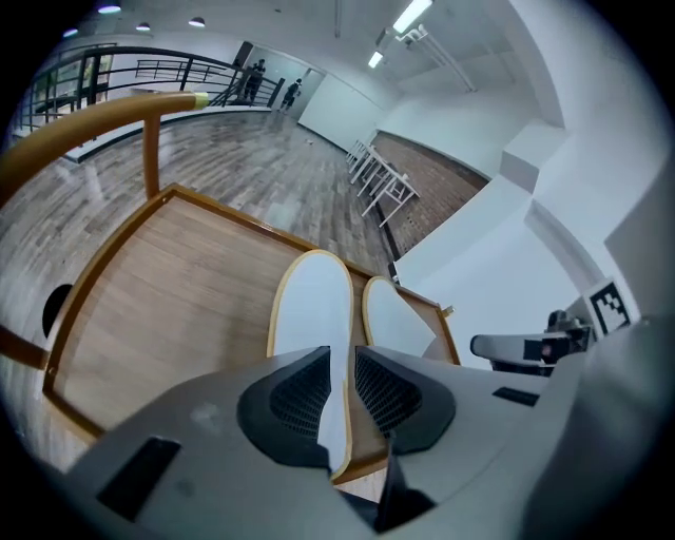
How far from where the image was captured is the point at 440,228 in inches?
54.71

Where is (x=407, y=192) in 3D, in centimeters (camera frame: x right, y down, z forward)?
(99.6, -115.7, 215.6)

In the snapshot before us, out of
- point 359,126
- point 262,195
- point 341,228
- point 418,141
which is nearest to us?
point 262,195

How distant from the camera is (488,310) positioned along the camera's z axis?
942 mm

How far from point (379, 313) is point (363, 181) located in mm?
4124

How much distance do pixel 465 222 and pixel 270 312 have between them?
63.26 inches

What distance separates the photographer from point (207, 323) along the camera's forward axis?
123mm

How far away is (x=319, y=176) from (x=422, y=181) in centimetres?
159.9

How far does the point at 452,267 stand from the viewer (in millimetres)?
1223

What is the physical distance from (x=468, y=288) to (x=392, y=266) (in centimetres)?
83.5

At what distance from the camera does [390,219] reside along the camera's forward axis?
2460 mm

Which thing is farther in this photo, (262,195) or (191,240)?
(262,195)

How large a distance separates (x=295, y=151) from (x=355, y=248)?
2.39 meters

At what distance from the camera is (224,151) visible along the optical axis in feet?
4.50

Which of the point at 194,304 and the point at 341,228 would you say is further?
the point at 341,228

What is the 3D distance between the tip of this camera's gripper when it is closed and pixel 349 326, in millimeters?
99

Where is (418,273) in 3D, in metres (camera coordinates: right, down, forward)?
(0.746, 0.036, 1.458)

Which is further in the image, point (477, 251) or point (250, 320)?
point (477, 251)

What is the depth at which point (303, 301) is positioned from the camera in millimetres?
186

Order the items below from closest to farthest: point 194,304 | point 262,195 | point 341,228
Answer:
point 194,304, point 262,195, point 341,228

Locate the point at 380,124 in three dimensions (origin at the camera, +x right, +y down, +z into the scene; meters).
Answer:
(1.327, -4.883, 4.224)

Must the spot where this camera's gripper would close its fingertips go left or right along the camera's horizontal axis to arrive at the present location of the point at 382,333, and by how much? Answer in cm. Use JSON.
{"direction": "right", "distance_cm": 5.4}

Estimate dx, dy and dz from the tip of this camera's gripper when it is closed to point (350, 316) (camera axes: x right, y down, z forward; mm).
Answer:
(6, 11, 106)

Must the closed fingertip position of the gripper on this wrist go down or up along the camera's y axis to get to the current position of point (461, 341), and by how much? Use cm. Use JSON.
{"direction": "down", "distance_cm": 51.6}

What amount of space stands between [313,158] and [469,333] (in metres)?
3.62

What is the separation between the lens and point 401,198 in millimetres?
2229

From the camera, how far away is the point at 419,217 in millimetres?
1944
